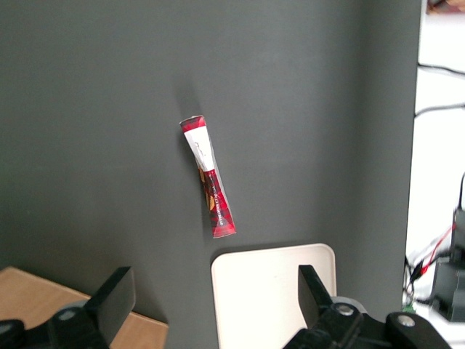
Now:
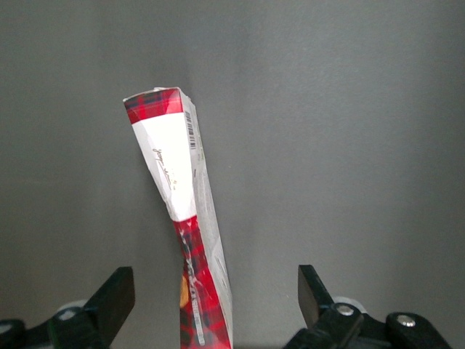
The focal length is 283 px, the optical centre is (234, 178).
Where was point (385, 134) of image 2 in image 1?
[303, 125]
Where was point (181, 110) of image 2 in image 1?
[204, 124]
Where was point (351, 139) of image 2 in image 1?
[286, 130]
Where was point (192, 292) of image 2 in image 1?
[216, 201]
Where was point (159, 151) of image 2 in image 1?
[197, 143]
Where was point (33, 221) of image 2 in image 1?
[123, 188]
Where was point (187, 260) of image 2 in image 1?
[213, 187]
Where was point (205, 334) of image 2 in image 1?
[222, 220]
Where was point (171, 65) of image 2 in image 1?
[190, 99]
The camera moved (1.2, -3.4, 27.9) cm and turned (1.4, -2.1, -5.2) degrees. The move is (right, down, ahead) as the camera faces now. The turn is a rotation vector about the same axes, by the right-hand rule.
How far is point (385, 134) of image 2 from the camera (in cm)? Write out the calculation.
Match in image 1: (303, 125)
Lens distortion: small
Without the rotation = (303, 125) rotated by (-1.4, 2.1, 5.2) degrees = (318, 139)
Disparity in x = 318 - 385 = -67 px
Pixels from centre = 318 - 234 = 84 px
Depth = (focal length * move right - pixels from centre * move ahead) / disparity = (283 * 1.2 - 84 * 27.9) / (-67) = (339.6 - 2343.6) / (-67) = -2004 / (-67) = 29.9 cm
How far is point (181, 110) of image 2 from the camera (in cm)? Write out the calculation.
Match in image 1: (204, 124)
Lens distortion: small
Without the rotation = (204, 124) rotated by (-1.4, 2.1, 5.2) degrees = (219, 129)
Disparity in x = 219 - 181 = 38 px
Pixels from centre = 219 - 234 = -15 px
Depth = (focal length * move right - pixels from centre * move ahead) / disparity = (283 * 1.2 - (-15) * 27.9) / 38 = (339.6 - (-418.5)) / 38 = 758.1 / 38 = 19.9 cm
